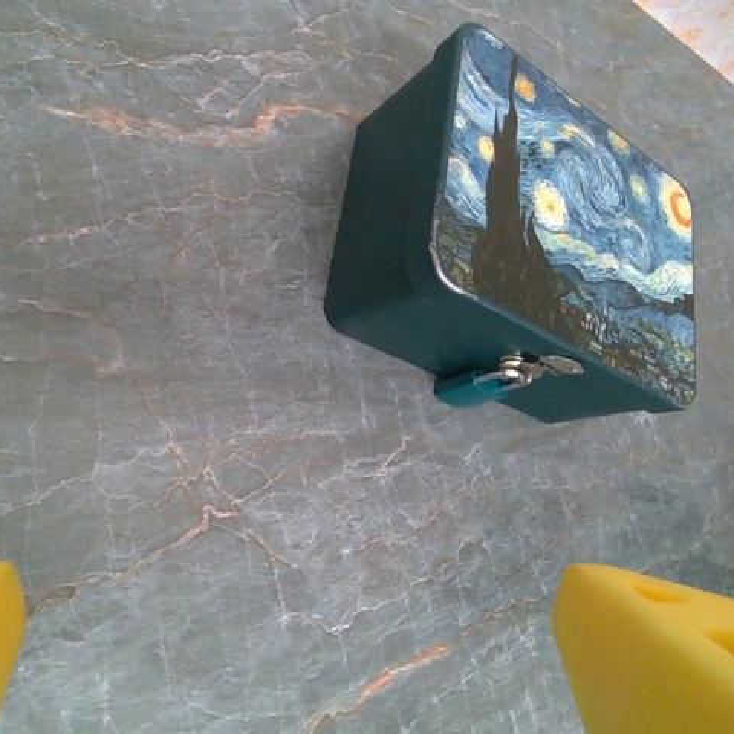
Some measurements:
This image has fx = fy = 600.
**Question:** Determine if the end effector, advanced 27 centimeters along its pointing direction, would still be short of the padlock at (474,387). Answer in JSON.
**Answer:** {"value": false}

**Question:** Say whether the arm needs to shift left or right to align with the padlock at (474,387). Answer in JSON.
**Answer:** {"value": "right"}

